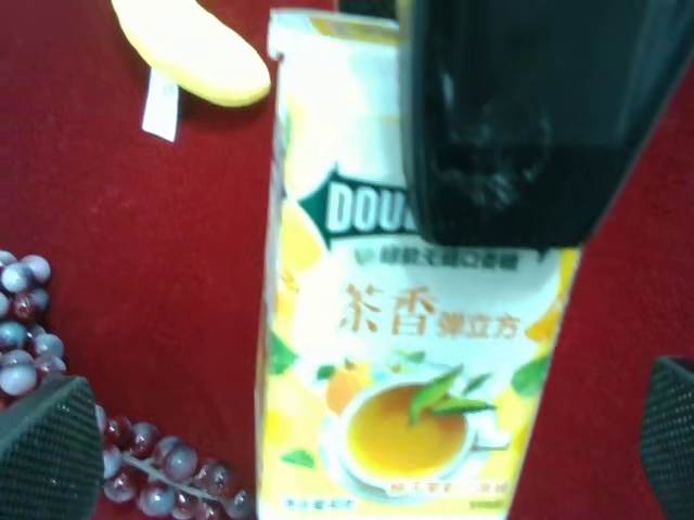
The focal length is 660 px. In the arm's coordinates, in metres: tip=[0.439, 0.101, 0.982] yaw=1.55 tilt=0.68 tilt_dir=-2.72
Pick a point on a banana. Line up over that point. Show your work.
Banana: at (177, 37)
Spot straight below the gripper: (511, 395)
Error right in the image ≈ -0.166 m
Error up in the image ≈ 0.207 m
Image right, in the arm's axes = (cos(yaw), sin(yaw)) = (cos(1.55), sin(1.55)) = (0.021, 1.000)
Image up, in the arm's axes = (-sin(yaw), cos(yaw)) = (-1.000, 0.021)
Move = error right * image right + error up * image up = -0.166 * (0.021, 1.000) + 0.207 * (-1.000, 0.021) = (-0.210, -0.162) m
Goal = tip + move = (0.439, 0.101) + (-0.210, -0.162) = (0.229, -0.061) m
Distance to move = sqrt((-0.210)^2 + (-0.162)^2) = 0.265 m
Lined up before the move (within 0.02 m)? 0.265 >= 0.02, so no
